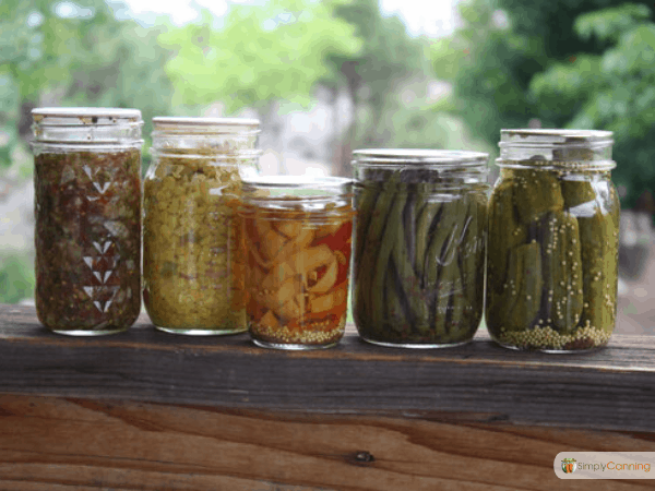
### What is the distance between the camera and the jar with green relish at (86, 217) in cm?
About 76.7 centimetres.

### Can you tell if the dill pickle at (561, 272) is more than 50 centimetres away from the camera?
Yes.

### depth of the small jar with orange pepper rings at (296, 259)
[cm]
About 73.7 centimetres.

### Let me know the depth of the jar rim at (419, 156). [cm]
About 75.3 centimetres.

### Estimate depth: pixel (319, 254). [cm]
About 74.1 centimetres.

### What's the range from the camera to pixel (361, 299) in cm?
About 76.6 centimetres.

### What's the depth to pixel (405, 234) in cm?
About 74.4 centimetres.

